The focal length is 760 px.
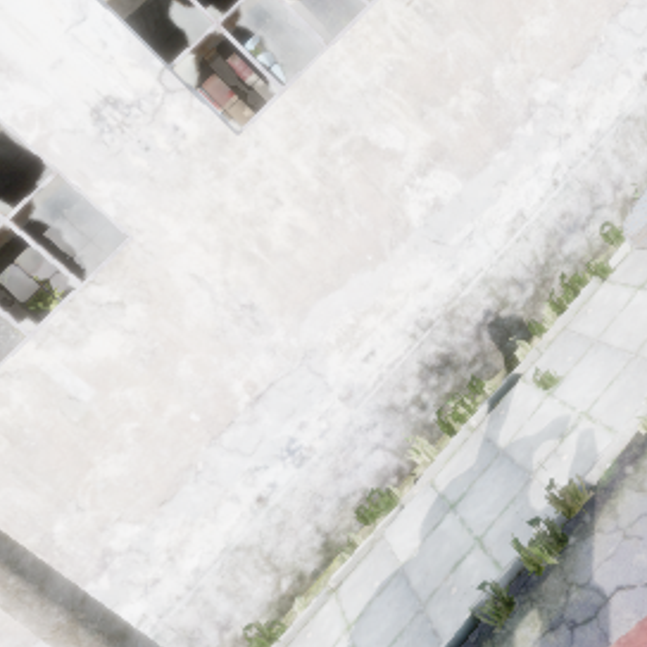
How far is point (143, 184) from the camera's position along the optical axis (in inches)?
424

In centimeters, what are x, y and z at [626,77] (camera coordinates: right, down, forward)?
(496, -404, 1151)

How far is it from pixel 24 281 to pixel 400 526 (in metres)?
29.2

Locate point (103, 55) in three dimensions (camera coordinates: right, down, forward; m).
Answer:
(-2.90, -3.64, 10.39)

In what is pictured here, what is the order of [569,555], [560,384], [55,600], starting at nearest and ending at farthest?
1. [55,600]
2. [569,555]
3. [560,384]

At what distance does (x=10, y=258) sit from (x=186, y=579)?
1955 cm

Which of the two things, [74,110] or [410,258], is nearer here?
[74,110]

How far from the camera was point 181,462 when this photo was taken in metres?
11.5

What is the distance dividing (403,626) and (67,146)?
7.44 meters

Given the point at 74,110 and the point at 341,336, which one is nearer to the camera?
the point at 74,110

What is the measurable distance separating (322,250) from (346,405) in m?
2.35

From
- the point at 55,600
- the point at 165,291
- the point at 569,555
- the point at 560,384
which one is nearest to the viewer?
the point at 55,600

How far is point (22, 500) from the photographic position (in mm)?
11257

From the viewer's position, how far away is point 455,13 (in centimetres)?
1095

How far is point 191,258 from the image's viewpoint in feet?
36.2

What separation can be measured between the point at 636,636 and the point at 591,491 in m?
6.01

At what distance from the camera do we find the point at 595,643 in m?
6.92

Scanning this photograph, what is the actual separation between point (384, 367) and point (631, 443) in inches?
169

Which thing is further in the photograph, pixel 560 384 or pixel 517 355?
pixel 517 355

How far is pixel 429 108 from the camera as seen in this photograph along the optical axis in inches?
439

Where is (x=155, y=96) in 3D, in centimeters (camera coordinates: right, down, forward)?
(-225, -316, 1058)

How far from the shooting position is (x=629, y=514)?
761 cm

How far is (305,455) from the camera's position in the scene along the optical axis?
11.7 metres
